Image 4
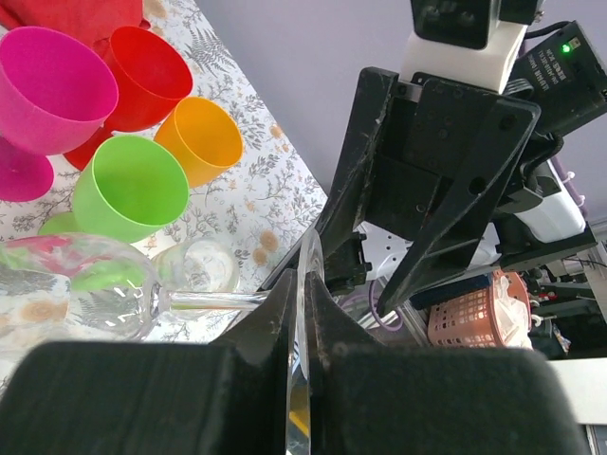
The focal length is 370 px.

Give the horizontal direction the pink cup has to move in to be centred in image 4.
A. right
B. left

A

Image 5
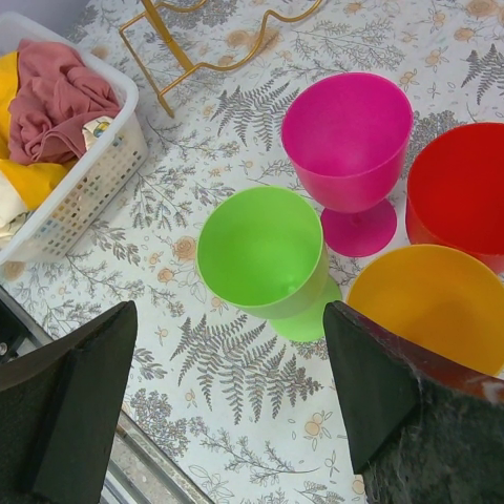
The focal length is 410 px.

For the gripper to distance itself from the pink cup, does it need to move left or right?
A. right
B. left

B

